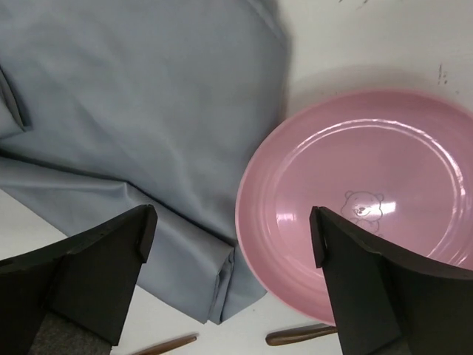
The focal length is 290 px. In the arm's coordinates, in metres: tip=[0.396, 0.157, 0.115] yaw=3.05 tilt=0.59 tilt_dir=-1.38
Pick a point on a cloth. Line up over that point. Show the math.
Cloth: pixel (148, 99)
Going straight down, the gripper lands at: (255, 170)
Gap right in the image ≈ -0.088 m
Gap up in the image ≈ 0.051 m
Image right, in the arm's axes = (cos(yaw), sin(yaw)) = (cos(3.05), sin(3.05)) = (-0.996, 0.091)
Image up, in the arm's axes = (-sin(yaw), cos(yaw)) = (-0.091, -0.996)
Move = gap right * image right + gap up * image up = -0.088 * (-0.996, 0.091) + 0.051 * (-0.091, -0.996) = (0.083, -0.059) m
Goal = tip + move = (0.396, 0.157) + (0.083, -0.059) = (0.479, 0.098) m
Distance to move = sqrt(0.083^2 + (-0.059)^2) = 0.102 m
Lined up before moving (within 0.02 m)? 0.102 >= 0.02, so no
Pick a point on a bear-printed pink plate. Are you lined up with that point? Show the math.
Bear-printed pink plate: pixel (383, 158)
Going straight down, the gripper lands at: (255, 170)
Gap right in the image ≈ 0.096 m
Gap up in the image ≈ 0.008 m
Image right, in the arm's axes = (cos(yaw), sin(yaw)) = (cos(3.05), sin(3.05)) = (-0.996, 0.091)
Image up, in the arm's axes = (-sin(yaw), cos(yaw)) = (-0.091, -0.996)
Move = gap right * image right + gap up * image up = 0.096 * (-0.996, 0.091) + 0.008 * (-0.091, -0.996) = (-0.096, 0.001) m
Goal = tip + move = (0.396, 0.157) + (-0.096, 0.001) = (0.300, 0.158) m
Distance to move = sqrt((-0.096)^2 + 0.001^2) = 0.096 m
Lined up (within 0.02 m)? 0.096 >= 0.02, so no
